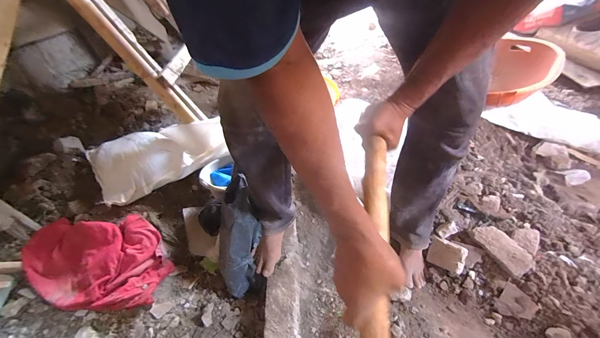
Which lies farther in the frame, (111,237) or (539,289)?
(111,237)

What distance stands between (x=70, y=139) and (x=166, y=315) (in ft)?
3.184

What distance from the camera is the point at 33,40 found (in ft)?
4.403

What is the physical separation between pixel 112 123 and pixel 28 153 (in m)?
0.335

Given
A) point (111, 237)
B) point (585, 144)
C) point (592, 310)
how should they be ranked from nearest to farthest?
point (592, 310)
point (111, 237)
point (585, 144)

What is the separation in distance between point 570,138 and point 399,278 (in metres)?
1.244

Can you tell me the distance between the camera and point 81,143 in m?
1.168

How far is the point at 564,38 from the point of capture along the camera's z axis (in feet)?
4.251

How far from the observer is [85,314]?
0.712 m

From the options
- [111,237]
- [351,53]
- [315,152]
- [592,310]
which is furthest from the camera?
[351,53]

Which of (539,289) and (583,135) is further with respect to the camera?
(583,135)

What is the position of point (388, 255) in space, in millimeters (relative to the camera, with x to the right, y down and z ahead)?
(110, 107, 321)

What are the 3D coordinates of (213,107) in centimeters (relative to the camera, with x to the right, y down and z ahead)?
(-51.6, -36.6, 155.3)

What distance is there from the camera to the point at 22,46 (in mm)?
1275

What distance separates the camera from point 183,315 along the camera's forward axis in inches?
27.96

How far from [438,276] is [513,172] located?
0.577 metres

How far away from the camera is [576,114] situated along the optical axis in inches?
44.33

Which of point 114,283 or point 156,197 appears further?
point 156,197

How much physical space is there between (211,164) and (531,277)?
1095 millimetres

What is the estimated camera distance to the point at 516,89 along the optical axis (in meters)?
0.922

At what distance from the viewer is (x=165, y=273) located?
0.831 meters

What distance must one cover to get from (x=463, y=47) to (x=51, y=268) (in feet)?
3.795

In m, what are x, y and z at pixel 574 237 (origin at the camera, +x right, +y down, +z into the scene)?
(0.818, 0.205, 0.774)
